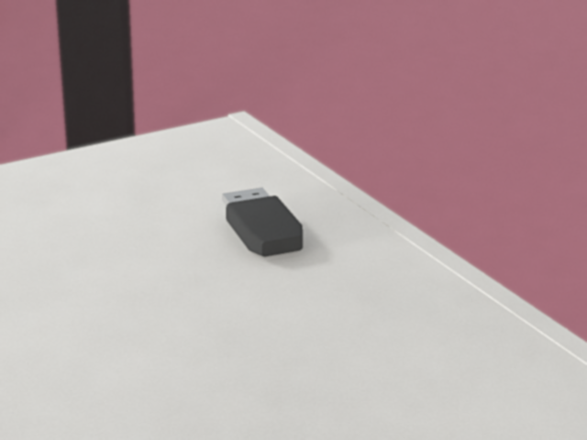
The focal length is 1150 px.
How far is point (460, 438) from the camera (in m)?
0.273
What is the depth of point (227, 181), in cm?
39.3
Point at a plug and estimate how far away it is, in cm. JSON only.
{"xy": [263, 222], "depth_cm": 35.1}
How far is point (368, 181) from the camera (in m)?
2.955
